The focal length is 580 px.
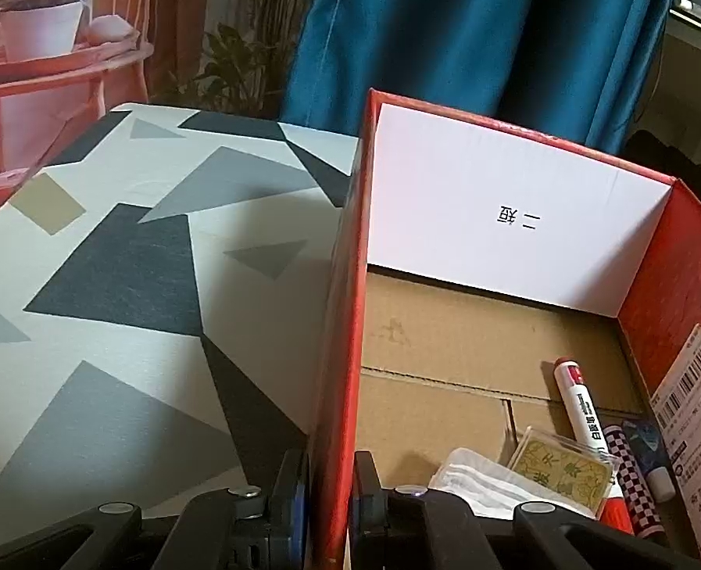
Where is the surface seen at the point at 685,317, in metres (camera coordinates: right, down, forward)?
(0.199, 0.016, 0.307)

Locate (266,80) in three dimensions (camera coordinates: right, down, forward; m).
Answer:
(-0.165, -0.408, 1.110)

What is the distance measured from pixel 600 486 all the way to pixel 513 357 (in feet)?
0.39

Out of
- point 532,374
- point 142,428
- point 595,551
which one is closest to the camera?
point 595,551

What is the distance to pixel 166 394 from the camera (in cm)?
27.2

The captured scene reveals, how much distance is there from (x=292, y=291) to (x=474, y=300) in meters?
0.13

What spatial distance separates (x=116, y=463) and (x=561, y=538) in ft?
0.68

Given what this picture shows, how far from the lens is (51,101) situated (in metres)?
0.78

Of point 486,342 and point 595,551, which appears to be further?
point 486,342

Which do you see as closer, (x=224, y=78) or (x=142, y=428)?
(x=142, y=428)

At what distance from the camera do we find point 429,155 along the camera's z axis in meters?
0.36

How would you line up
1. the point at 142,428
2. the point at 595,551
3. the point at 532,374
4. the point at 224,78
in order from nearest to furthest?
the point at 595,551, the point at 142,428, the point at 532,374, the point at 224,78

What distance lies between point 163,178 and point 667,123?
1.05 metres

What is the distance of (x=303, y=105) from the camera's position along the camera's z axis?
591 millimetres

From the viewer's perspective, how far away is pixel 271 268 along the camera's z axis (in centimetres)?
37.4

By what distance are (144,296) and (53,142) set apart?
0.64m

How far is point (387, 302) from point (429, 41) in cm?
31.0

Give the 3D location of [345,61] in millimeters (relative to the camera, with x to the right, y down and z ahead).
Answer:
(-4, -226, 562)

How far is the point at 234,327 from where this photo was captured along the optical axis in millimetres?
323

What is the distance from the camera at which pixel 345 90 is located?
57.9cm

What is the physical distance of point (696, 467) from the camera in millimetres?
266

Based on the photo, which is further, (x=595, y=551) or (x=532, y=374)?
(x=532, y=374)

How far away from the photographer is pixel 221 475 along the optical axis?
0.24 meters
